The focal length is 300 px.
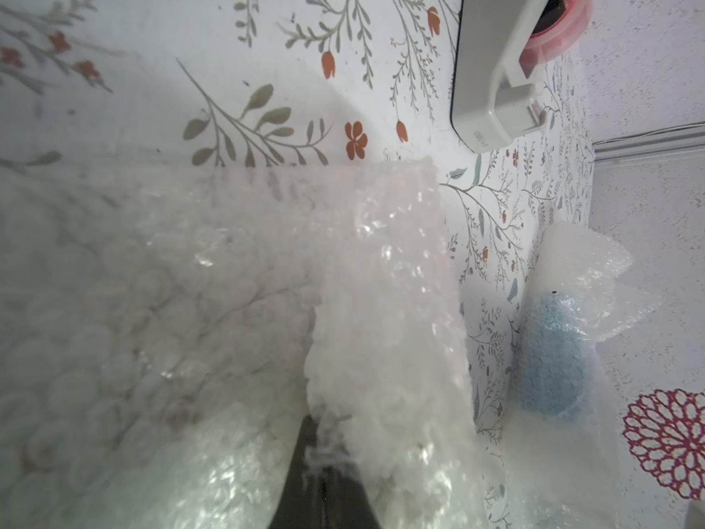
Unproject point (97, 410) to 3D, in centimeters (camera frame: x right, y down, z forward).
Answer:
(-6.3, 3.4, 6.9)

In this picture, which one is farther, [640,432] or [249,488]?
[640,432]

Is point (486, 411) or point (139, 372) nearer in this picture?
point (139, 372)

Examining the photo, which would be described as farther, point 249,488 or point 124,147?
point 249,488

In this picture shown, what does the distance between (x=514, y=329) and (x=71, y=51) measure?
347 millimetres

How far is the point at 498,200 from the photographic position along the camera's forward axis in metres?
0.263

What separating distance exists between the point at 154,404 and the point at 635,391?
834mm

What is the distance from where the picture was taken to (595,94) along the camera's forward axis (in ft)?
1.881

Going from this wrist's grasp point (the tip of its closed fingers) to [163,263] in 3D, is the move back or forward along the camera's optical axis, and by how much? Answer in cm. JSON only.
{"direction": "back", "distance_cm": 1.8}

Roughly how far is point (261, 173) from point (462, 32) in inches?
6.91

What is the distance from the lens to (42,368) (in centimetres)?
6.2

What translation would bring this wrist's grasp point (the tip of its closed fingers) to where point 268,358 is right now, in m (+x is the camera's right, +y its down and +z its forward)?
(-0.022, -0.019, 0.006)

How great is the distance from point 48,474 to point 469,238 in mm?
234

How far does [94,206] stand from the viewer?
0.067 metres

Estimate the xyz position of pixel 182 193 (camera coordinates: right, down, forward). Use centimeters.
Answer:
(-4.8, -1.9, 8.0)

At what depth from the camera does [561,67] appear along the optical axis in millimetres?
411

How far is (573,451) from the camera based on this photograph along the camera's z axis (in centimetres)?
28.1

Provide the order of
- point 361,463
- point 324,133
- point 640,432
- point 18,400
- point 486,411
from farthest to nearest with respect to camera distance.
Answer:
point 640,432, point 486,411, point 324,133, point 361,463, point 18,400

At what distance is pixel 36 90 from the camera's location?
59mm

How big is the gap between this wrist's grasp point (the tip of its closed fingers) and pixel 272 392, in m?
0.024

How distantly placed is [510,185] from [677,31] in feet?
1.411

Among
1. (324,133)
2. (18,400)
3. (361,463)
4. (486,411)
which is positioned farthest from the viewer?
(486,411)

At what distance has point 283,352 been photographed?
106 millimetres

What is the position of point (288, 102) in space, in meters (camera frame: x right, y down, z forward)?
(-0.023, -0.054, 0.103)

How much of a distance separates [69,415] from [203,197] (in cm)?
6.0

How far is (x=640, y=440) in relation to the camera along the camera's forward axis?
0.604m

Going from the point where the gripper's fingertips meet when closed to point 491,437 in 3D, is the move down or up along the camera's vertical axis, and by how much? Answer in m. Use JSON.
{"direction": "down", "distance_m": 0.102}
